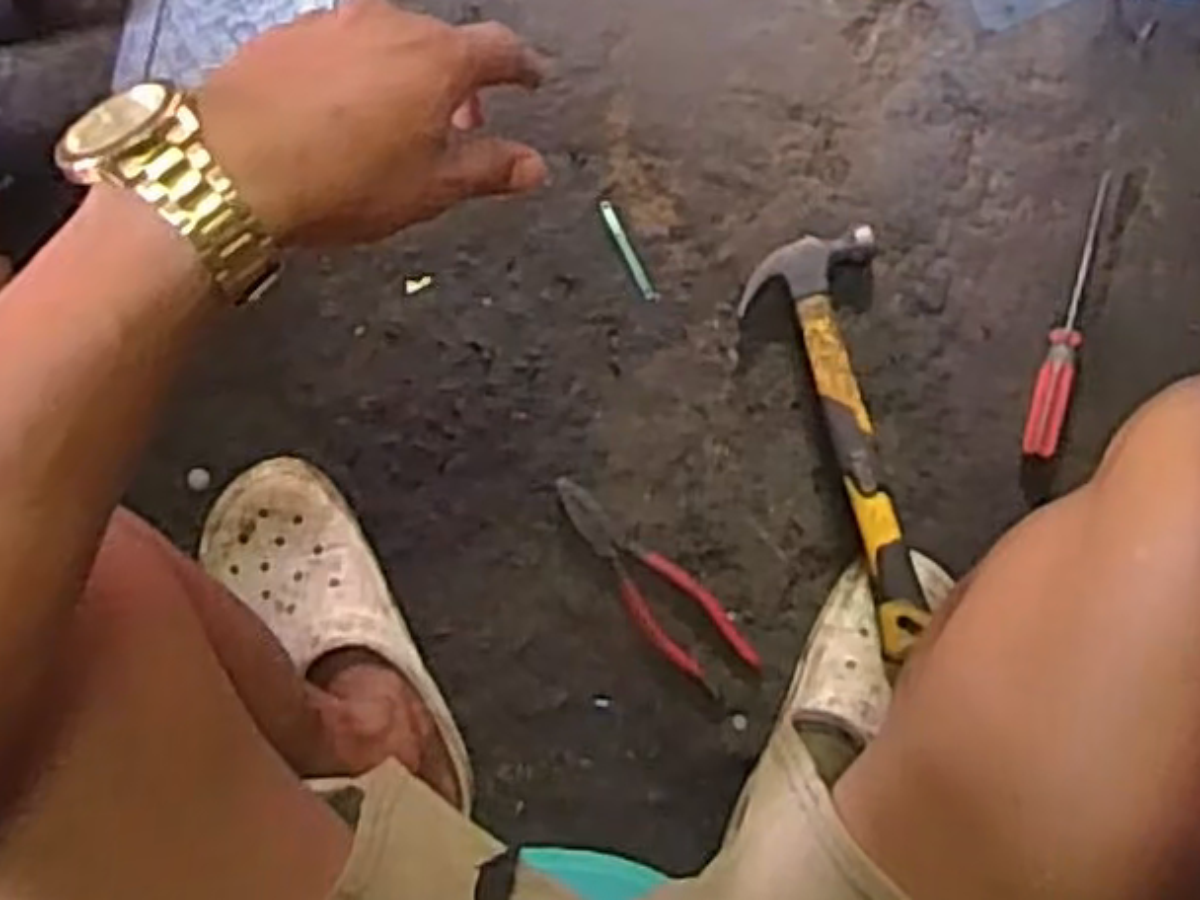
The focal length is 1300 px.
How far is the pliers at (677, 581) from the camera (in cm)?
86.8
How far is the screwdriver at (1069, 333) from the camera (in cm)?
86.7
